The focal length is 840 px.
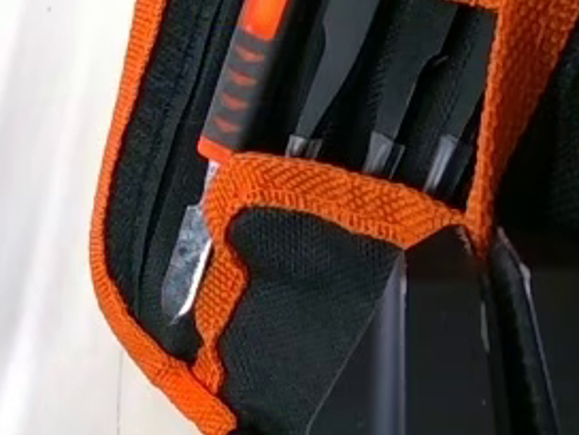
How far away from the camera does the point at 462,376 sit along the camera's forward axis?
6.4cm

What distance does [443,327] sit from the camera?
70 mm

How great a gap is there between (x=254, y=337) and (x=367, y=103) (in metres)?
0.048

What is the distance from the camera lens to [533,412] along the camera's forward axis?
0.064 meters

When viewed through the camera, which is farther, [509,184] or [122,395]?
[122,395]

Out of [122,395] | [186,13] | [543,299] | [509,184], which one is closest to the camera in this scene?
[543,299]

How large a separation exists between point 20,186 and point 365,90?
0.597 ft

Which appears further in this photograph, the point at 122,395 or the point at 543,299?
the point at 122,395

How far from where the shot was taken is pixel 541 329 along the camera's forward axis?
70 mm

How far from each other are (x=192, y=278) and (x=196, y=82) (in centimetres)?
3.8

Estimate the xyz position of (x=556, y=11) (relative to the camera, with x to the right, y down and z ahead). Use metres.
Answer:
(0.031, -0.024, 0.093)

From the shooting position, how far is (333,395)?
6.9 cm

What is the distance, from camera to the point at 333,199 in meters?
0.131

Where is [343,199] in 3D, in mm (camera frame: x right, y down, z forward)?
(9, -3, 129)

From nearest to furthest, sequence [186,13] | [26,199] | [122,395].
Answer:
1. [186,13]
2. [122,395]
3. [26,199]

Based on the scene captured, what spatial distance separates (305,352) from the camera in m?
0.140

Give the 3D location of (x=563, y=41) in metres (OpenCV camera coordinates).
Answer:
(0.032, -0.021, 0.094)

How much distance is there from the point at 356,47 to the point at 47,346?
0.497 ft

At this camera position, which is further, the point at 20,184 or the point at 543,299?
the point at 20,184

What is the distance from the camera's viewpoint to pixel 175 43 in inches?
6.31

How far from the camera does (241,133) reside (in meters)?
0.148

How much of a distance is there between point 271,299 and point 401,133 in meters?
0.042
